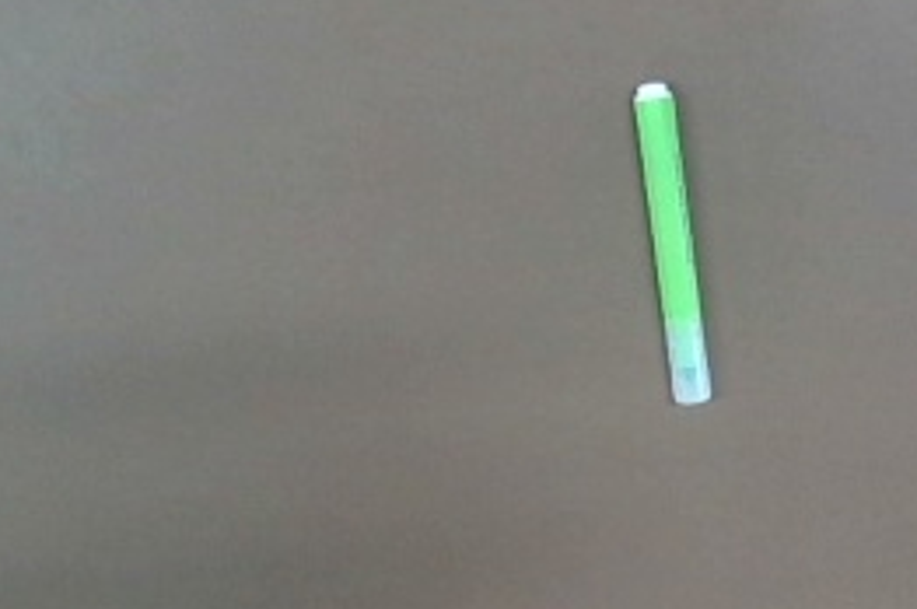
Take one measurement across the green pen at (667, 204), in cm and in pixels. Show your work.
Real size ≈ 13.5 cm
Edges: (651, 82), (694, 405)
Size in the image = √((694 − 651)² + (405 − 82)²) = 326 px
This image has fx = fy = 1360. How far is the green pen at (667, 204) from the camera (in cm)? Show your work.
Distance from the camera = focal length × real size ÷ size in the image = 1360 × 13.5 ÷ 326 = 56.3 cm
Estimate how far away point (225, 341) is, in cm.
57.4
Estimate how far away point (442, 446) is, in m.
0.580
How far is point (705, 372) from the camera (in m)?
0.571
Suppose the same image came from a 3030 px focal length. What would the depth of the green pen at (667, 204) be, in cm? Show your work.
Distance from the camera = focal length × real size ÷ size in the image = 3030 × 13.5 ÷ 326 = 125.5 cm
